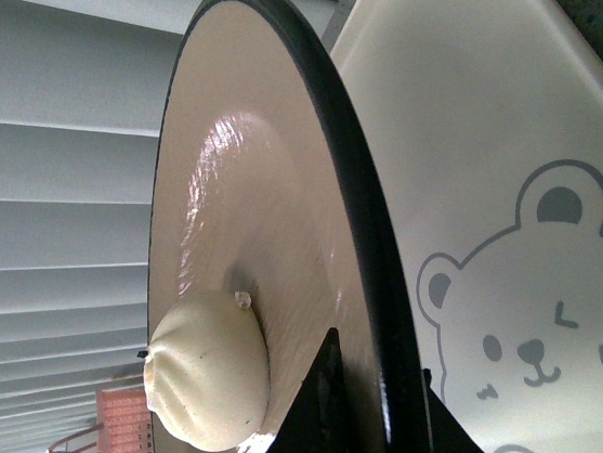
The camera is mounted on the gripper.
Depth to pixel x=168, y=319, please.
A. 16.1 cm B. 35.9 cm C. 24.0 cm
A. 16.1 cm
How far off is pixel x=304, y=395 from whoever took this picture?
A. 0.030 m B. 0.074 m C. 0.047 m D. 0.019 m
B. 0.074 m
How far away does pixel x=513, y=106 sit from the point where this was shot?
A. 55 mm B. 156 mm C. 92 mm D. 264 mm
B. 156 mm
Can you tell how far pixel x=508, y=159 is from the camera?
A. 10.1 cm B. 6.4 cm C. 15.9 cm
C. 15.9 cm
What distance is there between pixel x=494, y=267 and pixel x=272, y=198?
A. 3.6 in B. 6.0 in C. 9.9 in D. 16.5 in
A. 3.6 in
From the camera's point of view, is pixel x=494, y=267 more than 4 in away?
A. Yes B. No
A. Yes
